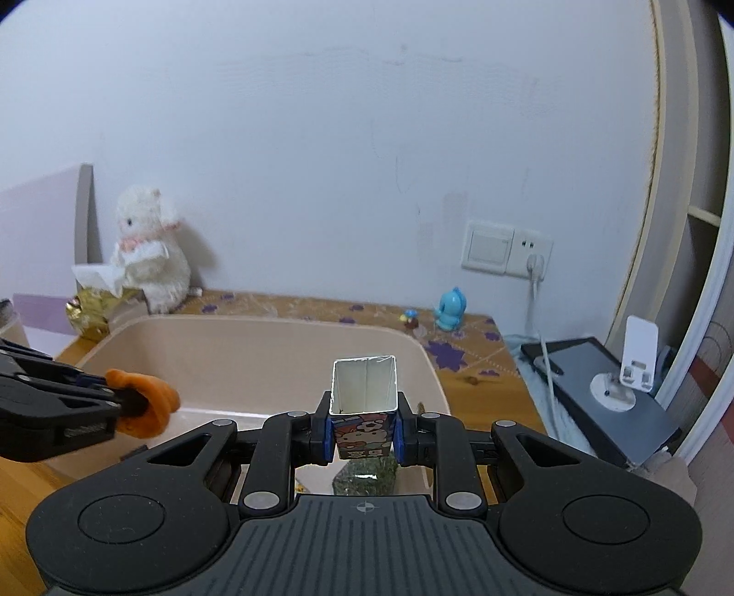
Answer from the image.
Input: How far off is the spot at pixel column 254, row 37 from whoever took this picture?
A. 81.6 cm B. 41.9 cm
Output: B.
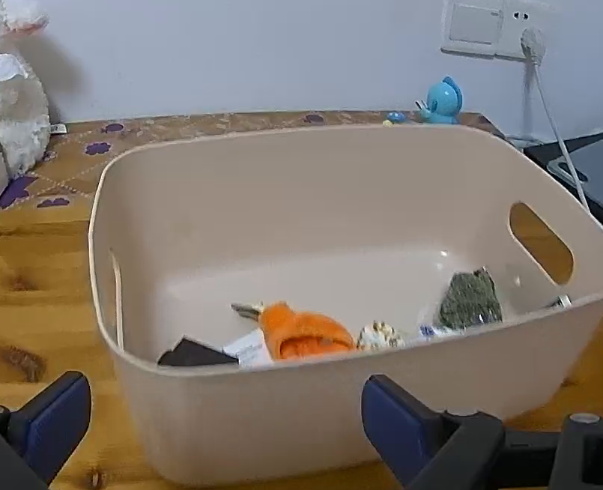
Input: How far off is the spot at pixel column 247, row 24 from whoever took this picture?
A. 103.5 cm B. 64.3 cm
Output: B.
